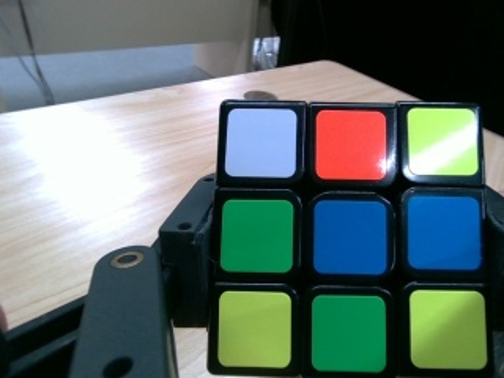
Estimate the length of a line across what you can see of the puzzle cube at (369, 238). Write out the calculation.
Actual size ≈ 5.9 cm
Opposite edges: (213, 238), (481, 238)
Apparent size = 481 - 213 = 268 px
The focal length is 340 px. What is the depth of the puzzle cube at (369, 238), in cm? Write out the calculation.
Depth = focal length * actual size / apparent size = 340 * 5.9 / 268 = 7.5 cm
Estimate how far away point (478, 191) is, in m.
0.076
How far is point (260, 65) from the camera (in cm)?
199.9
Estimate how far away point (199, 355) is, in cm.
19.3
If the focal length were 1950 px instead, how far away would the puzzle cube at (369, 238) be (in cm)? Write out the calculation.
Depth = focal length * actual size / apparent size = 1950 * 5.9 / 268 = 42.9 cm
